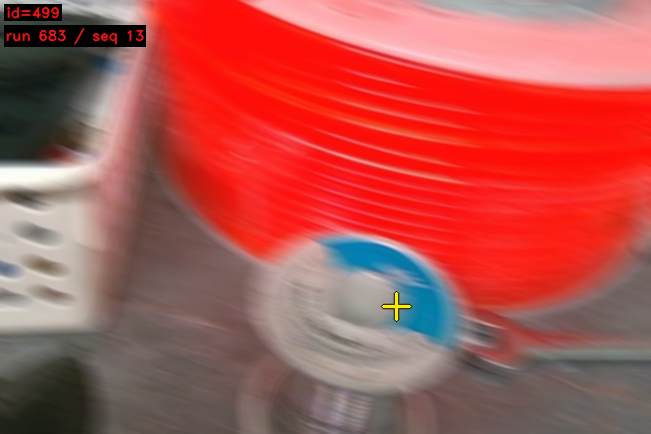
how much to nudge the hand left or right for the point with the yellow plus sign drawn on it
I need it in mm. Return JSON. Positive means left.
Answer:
{"left_mm": -11}
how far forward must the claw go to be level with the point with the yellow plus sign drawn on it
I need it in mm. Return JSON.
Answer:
{"answer_mm": 70}
